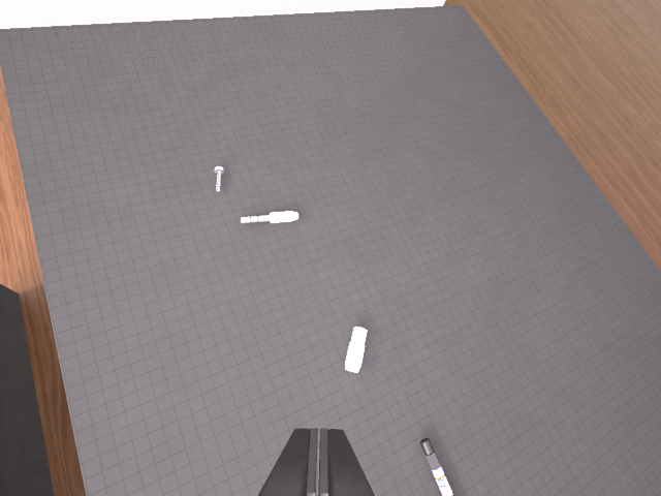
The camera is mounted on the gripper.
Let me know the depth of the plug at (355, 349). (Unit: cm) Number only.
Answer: 33
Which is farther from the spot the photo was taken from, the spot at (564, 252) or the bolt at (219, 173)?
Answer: spot at (564, 252)
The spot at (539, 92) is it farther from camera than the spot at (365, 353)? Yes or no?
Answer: yes
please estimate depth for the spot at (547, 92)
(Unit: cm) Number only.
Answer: 184
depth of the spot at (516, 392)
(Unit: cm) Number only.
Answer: 37
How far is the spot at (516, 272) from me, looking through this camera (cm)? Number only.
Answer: 43
